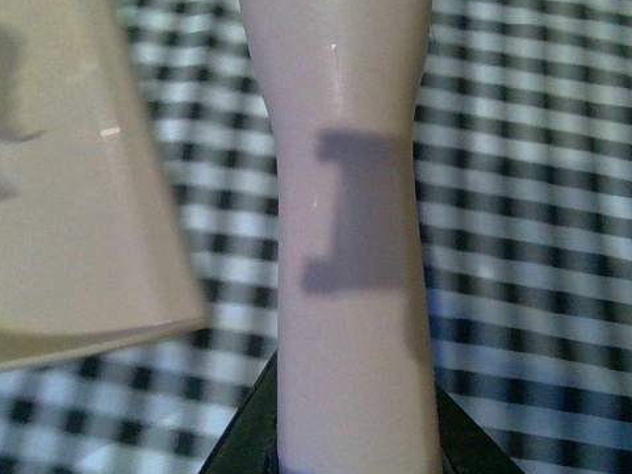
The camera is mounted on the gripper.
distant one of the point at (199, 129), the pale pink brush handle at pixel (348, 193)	the point at (199, 129)
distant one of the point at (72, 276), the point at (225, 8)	the point at (225, 8)
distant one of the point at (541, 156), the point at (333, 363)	the point at (541, 156)
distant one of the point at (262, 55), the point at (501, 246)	the point at (501, 246)
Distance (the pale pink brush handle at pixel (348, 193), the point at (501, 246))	16.8 centimeters
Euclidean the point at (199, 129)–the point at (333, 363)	18.7 centimeters
